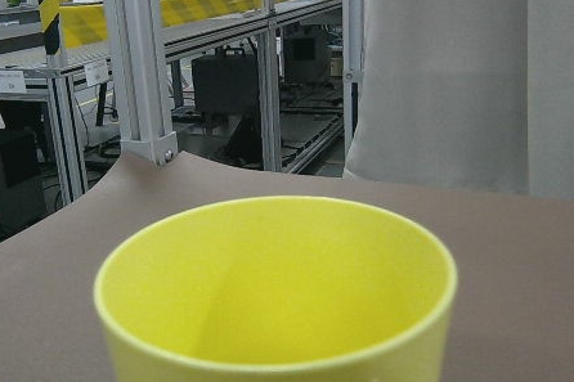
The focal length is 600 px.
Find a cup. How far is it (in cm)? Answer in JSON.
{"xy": [277, 324], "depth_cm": 16.5}
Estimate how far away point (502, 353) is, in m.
0.237
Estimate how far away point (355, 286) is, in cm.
15.4
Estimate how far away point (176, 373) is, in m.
0.100
